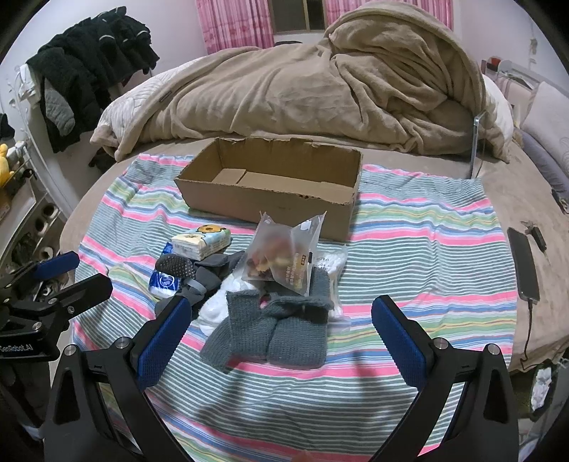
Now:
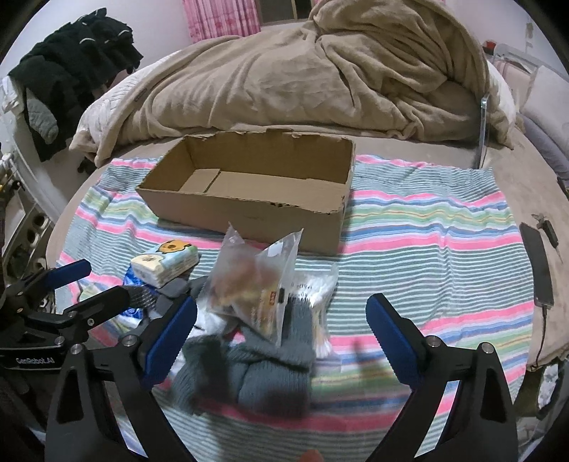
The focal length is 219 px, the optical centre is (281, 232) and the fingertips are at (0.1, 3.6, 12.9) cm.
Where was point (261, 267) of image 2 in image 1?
[294, 237]
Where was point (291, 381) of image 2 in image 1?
[312, 334]
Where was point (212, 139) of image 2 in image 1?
[241, 143]
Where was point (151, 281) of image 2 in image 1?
[192, 255]
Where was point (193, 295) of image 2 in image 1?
[230, 267]
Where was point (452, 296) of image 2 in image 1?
[440, 279]
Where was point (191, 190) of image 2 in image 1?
[227, 182]
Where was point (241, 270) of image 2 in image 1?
[278, 241]
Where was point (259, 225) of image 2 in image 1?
[286, 214]
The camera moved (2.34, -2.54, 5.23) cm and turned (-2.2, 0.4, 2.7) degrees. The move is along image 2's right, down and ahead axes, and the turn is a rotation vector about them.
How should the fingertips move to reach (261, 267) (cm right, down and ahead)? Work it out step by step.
Match in image 1: (294, 237)
Lens distortion: small
Without the rotation = (294, 237) rotated by (2.2, -0.4, -2.7) degrees = (292, 228)
Shift in y = 228 − 267 = -39 px
Pixels from centre = 228 − 232 = -4 px
Depth = (focal length × move down − pixels from centre × move ahead) / shift = (219 × (-2.54) − (-4) × 5.23) / (-39) = (-556.26 − (-20.92)) / (-39) = -535.34 / (-39) = 13.7 cm
Right of the camera = (x − centre x) × depth / focal length = (261 − 281) × 13.7 / 219 = -1.3 cm
Down from the camera = (y − centre y) × depth / focal length = (267 − 232) × 13.7 / 219 = 2.2 cm
Offset = (right, down, depth) − fingertips = (-1.3, 2.2, 13.7) − (0.1, 3.6, 12.9) = (-1.4, -1.4, 0.8) cm
Between the fingers? maybe
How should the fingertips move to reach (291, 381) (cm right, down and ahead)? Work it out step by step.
Match in image 1: (312, 334)
Lens distortion: too large to triangulate
Depth ≈ 12.8 cm
Right of the camera ≈ 0.7 cm
Down from the camera ≈ 10.4 cm
Offset = (right, down, depth) − fingertips = (0.7, 10.4, 12.8) − (0.1, 3.6, 12.9) = (0.6, 6.8, -0.1) cm
Between the fingers? no
